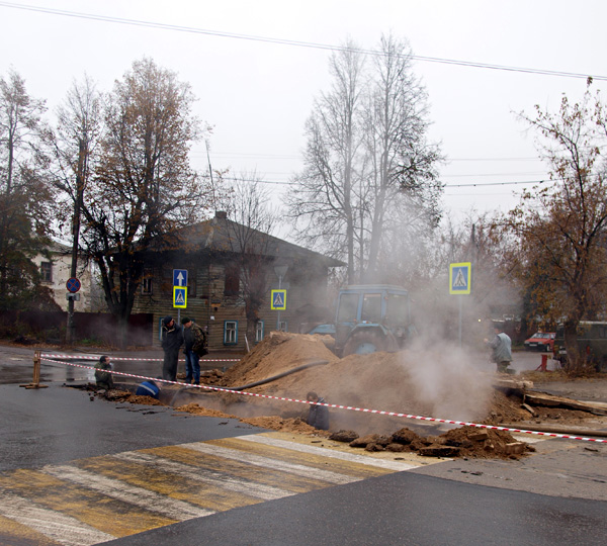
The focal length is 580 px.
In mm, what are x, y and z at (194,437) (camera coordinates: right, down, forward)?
(-1443, 2181, 7715)

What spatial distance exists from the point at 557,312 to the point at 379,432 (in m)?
10.8

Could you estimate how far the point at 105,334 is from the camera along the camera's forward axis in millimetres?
30922

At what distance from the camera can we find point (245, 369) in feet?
45.6

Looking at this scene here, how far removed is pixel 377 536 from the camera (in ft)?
13.7

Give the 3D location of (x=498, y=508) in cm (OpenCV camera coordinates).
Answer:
(163, 196, 486)

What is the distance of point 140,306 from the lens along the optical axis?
37500 mm

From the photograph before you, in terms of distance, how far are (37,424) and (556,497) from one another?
7.06 meters

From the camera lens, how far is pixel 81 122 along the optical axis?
28656 millimetres

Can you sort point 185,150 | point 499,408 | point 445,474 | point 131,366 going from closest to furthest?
point 445,474, point 499,408, point 131,366, point 185,150

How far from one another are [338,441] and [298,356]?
516 cm

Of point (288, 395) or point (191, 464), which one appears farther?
point (288, 395)

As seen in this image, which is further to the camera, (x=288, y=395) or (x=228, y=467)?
(x=288, y=395)

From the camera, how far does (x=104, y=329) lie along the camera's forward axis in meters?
31.2

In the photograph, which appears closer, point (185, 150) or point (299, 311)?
point (185, 150)

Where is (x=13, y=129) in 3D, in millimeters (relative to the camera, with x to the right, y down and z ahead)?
(-17448, -8617, 35000)

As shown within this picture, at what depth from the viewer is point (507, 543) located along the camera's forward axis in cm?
409

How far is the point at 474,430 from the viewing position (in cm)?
730

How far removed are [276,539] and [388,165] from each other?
27.3m

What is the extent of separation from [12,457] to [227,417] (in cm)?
361

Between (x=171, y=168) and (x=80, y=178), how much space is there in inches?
171

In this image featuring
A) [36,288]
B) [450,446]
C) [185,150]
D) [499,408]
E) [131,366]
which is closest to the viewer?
[450,446]

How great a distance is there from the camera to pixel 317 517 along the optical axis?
4.57m
